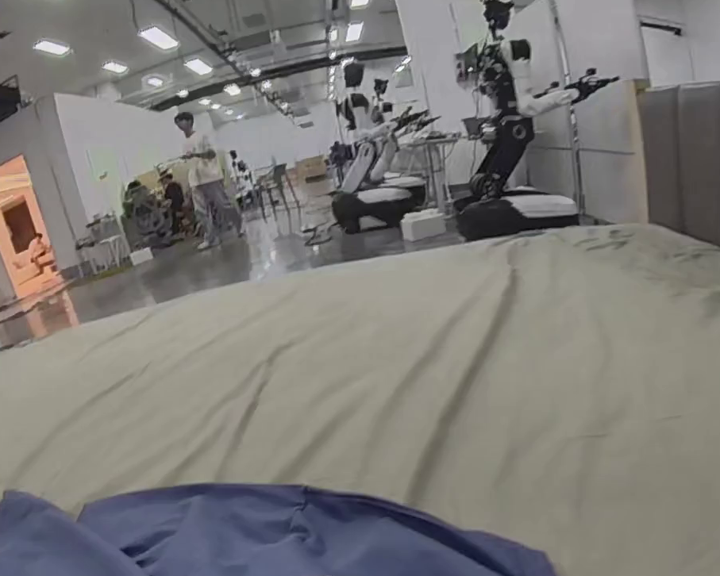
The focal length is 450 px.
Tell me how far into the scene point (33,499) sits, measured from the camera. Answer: 307 millimetres
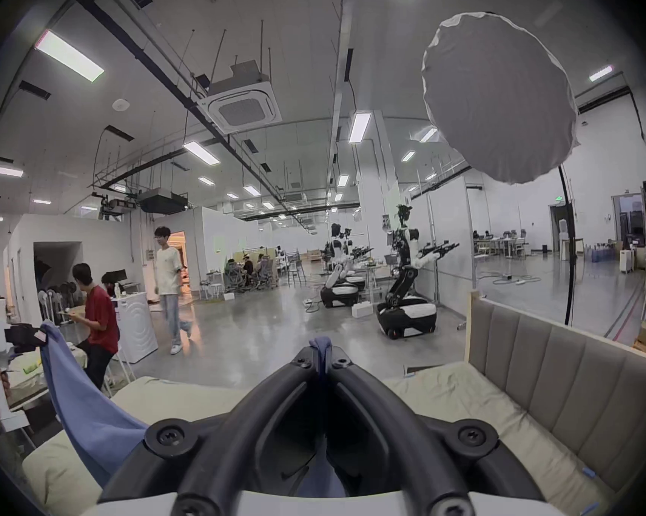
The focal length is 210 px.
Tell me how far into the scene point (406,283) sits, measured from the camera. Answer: 2415 millimetres
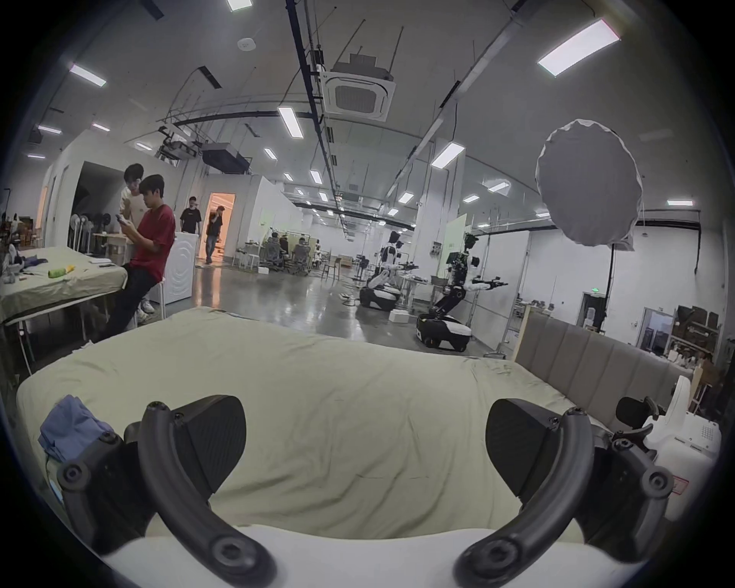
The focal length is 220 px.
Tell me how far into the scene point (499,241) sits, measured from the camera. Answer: 3009 millimetres
